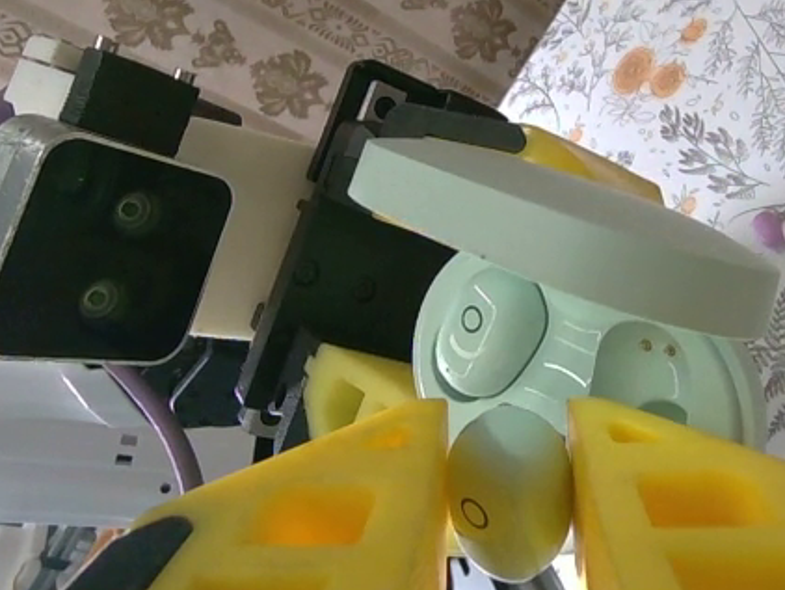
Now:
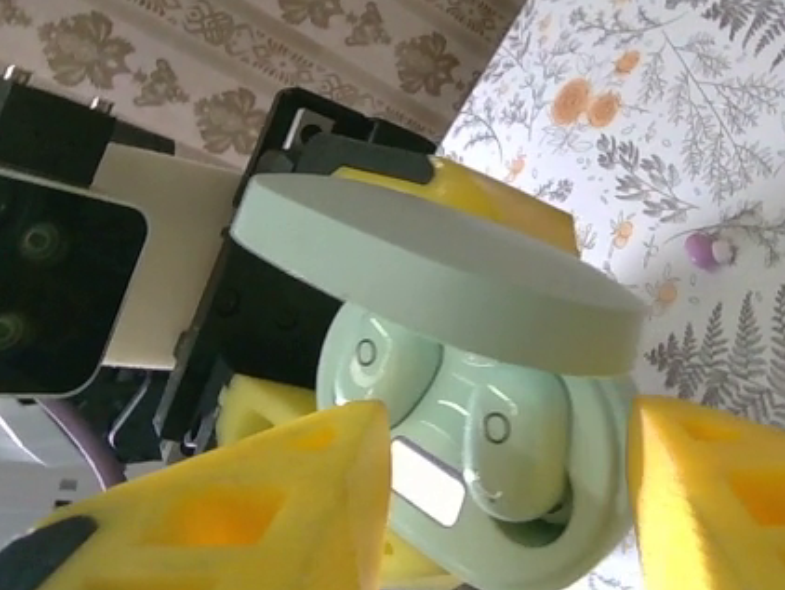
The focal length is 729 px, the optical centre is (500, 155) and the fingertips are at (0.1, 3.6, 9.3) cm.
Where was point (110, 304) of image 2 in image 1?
[197, 274]
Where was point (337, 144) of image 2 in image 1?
[420, 114]
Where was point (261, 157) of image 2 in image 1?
[337, 128]
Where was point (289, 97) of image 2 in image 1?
[362, 70]
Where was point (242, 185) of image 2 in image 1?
[317, 157]
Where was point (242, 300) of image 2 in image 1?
[321, 271]
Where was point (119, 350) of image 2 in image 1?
[202, 320]
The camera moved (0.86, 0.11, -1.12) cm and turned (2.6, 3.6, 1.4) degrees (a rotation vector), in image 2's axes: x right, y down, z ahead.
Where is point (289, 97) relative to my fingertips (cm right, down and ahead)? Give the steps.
Match in image 1: (362, 70)
Lens distortion: small
With the camera's turn undone = (362, 70) rotated by (-2.6, -3.6, -1.4) degrees = (313, 106)
Parallax in x = 313 - 289 = 24 px
Pixels from centre = 313 - 500 = -187 px
Depth = (focal length * move right - pixels from centre * move ahead) / parallax = (729 * 0.86 - (-187) * (-1.12)) / 24 = (626.94 - 209.44) / 24 = 417.5 / 24 = 17.4 cm
Right of the camera = (x - centre x) * depth / focal length = (289 - 500) * 17.4 / 729 = -5.0 cm
Down from the camera = (y - centre y) * depth / focal length = (97 - 155) * 17.4 / 729 = -1.4 cm
Offset = (right, down, depth) - fingertips = (-5.0, -1.4, 17.4) - (0.1, 3.6, 9.3) = (-5.1, -5.0, 8.1) cm
Would closing now pinch that exact spot? no
